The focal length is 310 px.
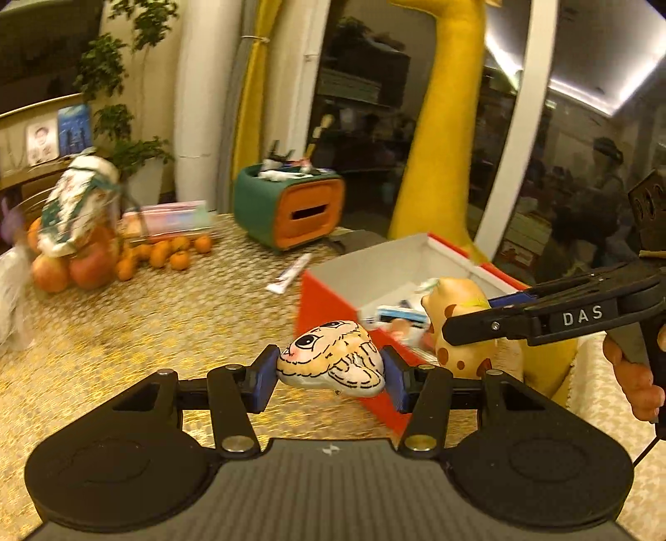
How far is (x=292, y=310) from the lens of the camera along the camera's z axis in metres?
0.47

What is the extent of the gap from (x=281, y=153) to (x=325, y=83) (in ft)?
1.73

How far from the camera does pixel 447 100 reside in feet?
1.85

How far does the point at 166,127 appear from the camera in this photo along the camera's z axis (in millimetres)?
1482

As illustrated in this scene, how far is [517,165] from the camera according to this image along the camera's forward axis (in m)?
0.92

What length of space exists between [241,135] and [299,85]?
410 millimetres

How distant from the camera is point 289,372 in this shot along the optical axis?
5.08 inches

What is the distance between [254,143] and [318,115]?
40.9 centimetres

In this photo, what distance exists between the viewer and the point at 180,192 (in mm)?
1622

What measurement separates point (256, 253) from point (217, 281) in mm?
120

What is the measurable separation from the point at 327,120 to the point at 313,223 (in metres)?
0.23

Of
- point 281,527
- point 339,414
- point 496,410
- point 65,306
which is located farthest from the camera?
point 65,306

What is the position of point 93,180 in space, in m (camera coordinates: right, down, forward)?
(-0.379, -0.155, 0.377)

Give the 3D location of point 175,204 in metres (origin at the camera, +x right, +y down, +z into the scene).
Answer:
(-0.334, -0.157, 0.602)

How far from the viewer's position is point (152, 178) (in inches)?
57.09

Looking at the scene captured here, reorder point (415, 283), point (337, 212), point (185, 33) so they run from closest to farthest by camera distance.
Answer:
point (415, 283), point (337, 212), point (185, 33)

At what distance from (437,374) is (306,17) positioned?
5.814 feet

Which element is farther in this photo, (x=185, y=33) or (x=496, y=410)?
(x=185, y=33)

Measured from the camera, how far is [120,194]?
43.2 centimetres

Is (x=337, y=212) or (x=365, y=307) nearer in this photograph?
(x=365, y=307)

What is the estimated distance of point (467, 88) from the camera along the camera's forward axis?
54.3 centimetres

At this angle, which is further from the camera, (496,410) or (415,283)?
(415,283)

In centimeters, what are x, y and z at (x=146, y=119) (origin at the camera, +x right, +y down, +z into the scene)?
(-103.0, -88.8, 136.6)
